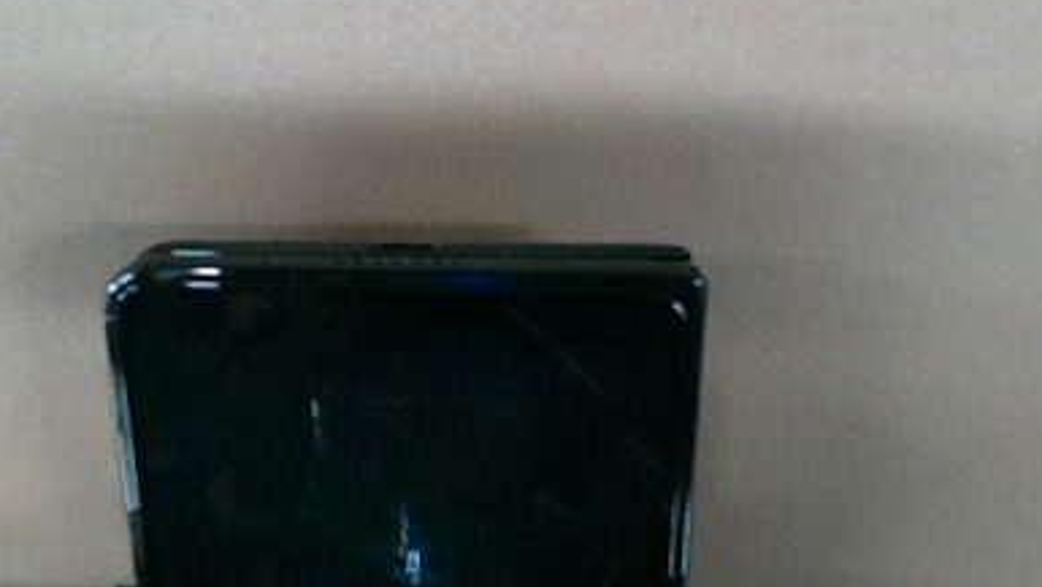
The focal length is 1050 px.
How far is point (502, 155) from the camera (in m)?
0.14
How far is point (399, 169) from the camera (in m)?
0.14
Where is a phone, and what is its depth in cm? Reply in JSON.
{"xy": [404, 458], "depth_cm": 12.7}
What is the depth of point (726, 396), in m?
0.15
